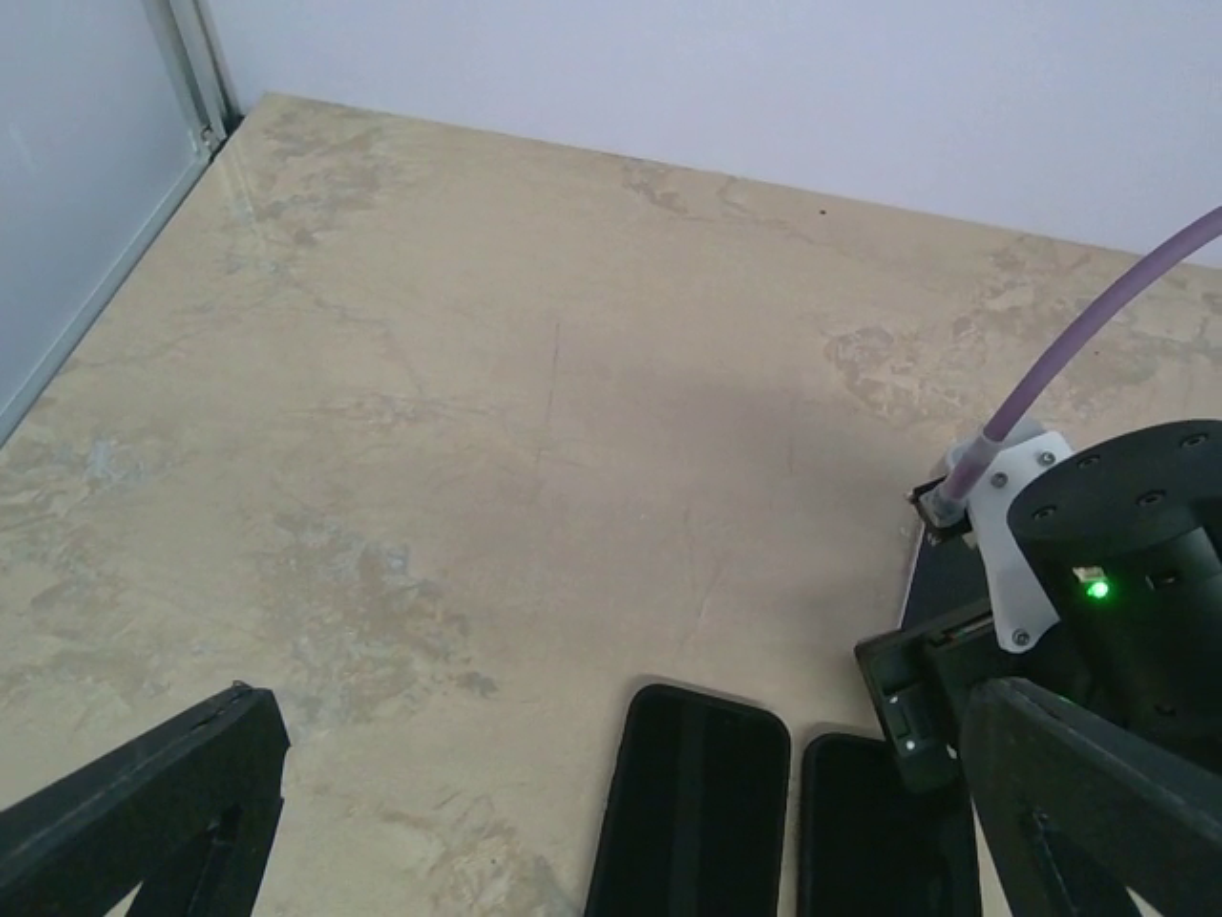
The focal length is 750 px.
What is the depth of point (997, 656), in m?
0.28
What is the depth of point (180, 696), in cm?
32.6
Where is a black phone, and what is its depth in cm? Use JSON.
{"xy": [694, 822], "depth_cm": 31.4}
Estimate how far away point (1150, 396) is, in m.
0.51
